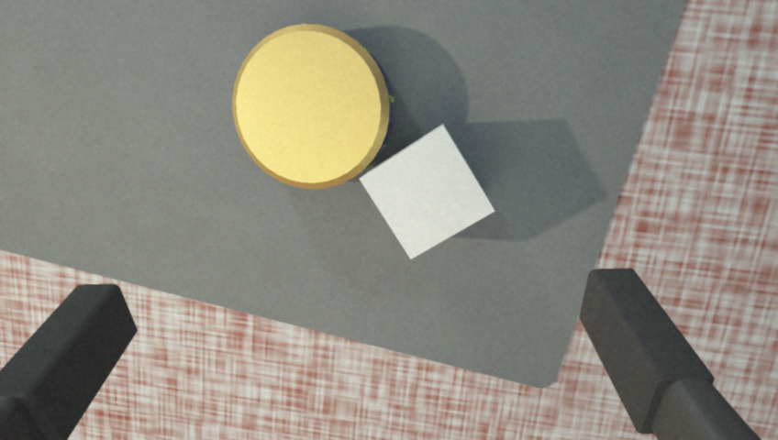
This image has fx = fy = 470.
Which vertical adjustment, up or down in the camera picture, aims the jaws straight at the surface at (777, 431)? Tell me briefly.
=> It has to go down to point at the surface at (777, 431).
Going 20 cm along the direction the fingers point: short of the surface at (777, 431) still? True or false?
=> false
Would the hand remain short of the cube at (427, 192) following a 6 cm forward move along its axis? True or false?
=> true
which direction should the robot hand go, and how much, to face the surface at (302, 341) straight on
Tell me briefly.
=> 5 cm to the left and 16 cm down, roughly.
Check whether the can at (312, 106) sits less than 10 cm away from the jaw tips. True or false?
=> false
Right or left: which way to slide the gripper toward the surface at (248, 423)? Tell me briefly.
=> Easy: left.
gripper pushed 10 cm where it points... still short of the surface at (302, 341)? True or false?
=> true
